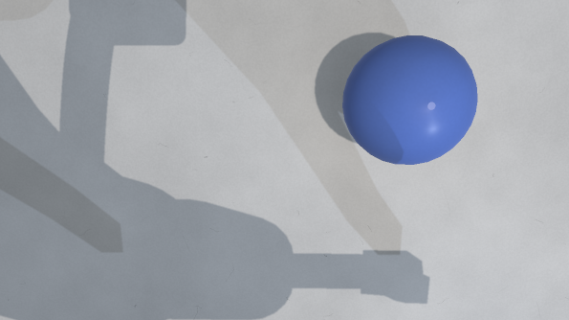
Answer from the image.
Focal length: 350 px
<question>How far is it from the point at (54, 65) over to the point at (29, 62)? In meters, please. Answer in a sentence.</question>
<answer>Going straight from the point at (54, 65) to the point at (29, 62) covers 0.010 m.</answer>
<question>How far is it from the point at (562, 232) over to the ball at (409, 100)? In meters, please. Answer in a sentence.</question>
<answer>Going straight from the point at (562, 232) to the ball at (409, 100) covers 0.112 m.</answer>
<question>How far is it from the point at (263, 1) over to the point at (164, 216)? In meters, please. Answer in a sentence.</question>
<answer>Going straight from the point at (263, 1) to the point at (164, 216) covers 0.097 m.</answer>
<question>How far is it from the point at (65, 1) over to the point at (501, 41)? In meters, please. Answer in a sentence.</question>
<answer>Going straight from the point at (65, 1) to the point at (501, 41) covers 0.168 m.</answer>
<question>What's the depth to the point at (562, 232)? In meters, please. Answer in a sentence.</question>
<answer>The depth of the point at (562, 232) is 0.150 m.</answer>
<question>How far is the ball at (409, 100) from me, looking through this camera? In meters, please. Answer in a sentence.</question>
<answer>The camera's distance to the ball at (409, 100) comes out to 0.097 m.</answer>
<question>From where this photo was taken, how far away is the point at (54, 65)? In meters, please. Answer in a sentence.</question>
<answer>The z-distance from the camera to the point at (54, 65) is 0.137 m.</answer>
